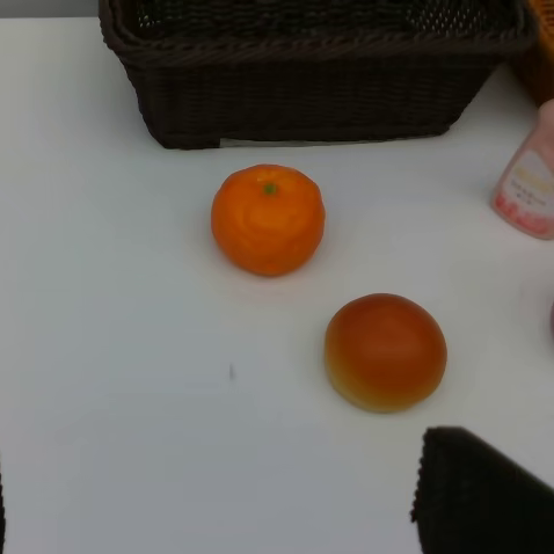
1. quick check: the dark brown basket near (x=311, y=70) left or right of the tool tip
Right
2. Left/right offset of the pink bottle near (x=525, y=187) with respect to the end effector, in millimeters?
205 mm to the right
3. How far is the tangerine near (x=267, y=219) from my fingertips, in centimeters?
About 29.9 cm
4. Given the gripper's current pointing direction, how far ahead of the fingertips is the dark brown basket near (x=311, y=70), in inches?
About 14.1 in
